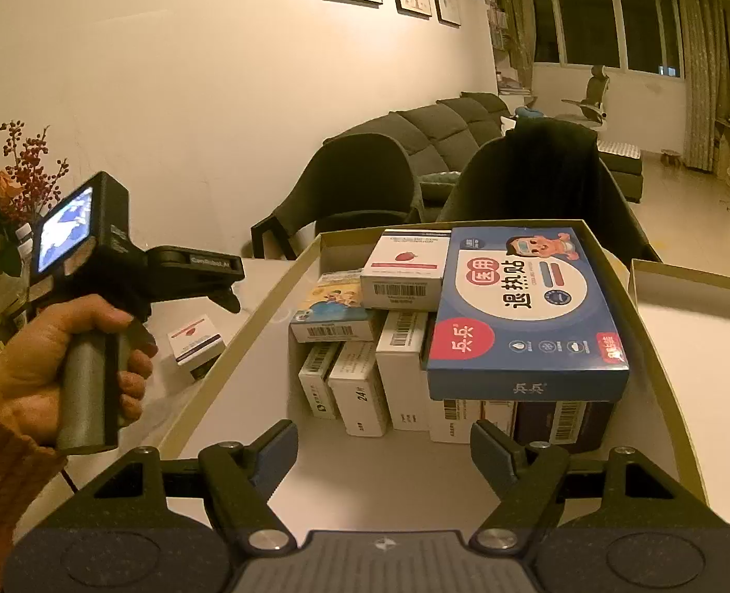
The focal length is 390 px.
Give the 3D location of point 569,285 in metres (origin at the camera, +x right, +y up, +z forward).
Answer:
(0.131, 0.009, 0.226)

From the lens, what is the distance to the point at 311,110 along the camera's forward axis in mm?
1352

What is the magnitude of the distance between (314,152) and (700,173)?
14.494ft

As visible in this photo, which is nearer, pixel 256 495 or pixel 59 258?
pixel 256 495

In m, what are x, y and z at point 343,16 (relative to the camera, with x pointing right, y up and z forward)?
(-0.109, 1.251, 1.395)

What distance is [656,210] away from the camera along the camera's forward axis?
7.523ft

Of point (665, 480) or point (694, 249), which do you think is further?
point (694, 249)

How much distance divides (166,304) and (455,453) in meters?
0.519

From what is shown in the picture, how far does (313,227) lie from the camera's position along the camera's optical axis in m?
1.428

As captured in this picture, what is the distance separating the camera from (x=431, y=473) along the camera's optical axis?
0.251 meters

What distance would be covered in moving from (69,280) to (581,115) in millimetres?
4722

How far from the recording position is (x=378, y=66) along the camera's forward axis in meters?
1.692

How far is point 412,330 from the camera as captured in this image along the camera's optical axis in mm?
262

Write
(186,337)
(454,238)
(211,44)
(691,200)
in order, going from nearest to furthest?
(454,238) < (186,337) < (211,44) < (691,200)

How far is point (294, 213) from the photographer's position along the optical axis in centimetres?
124.9

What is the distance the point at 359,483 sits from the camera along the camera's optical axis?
255 mm

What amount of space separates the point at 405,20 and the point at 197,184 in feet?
5.582

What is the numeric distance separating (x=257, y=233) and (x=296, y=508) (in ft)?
3.304

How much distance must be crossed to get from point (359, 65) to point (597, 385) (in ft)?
5.850

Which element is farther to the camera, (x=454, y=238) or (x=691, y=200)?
(x=691, y=200)

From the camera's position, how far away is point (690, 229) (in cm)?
199.2

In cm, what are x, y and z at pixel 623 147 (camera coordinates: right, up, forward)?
(211.4, 130.9, 255.3)

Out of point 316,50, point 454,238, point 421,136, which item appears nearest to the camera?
point 454,238
